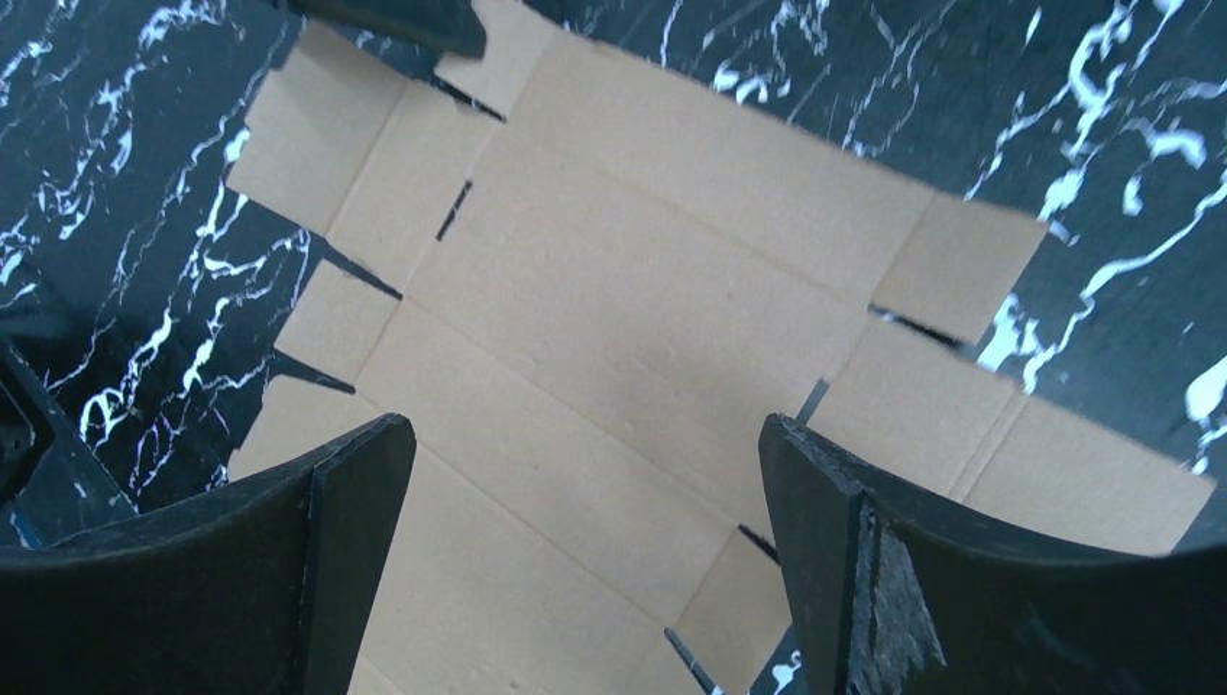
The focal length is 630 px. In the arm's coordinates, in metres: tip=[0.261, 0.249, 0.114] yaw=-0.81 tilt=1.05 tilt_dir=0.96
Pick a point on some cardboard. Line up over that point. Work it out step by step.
Cardboard: pixel (641, 252)
Spot straight below the gripper: (677, 434)
Error right in the image ~ -0.012 m
Error up in the image ~ 0.074 m
Image right, in the arm's axes = (cos(yaw), sin(yaw)) = (cos(-0.81), sin(-0.81)) = (0.689, -0.724)
Image up, in the arm's axes = (-sin(yaw), cos(yaw)) = (0.724, 0.689)
Move = error right * image right + error up * image up = -0.012 * (0.689, -0.724) + 0.074 * (0.724, 0.689) = (0.045, 0.060) m
Target = tip + move = (0.261, 0.249) + (0.045, 0.060) = (0.306, 0.309) m
Distance to move = sqrt(0.045**2 + 0.060**2) = 0.075 m
Lined up to begin with (within 0.02 m)? 0.075 >= 0.02, so no
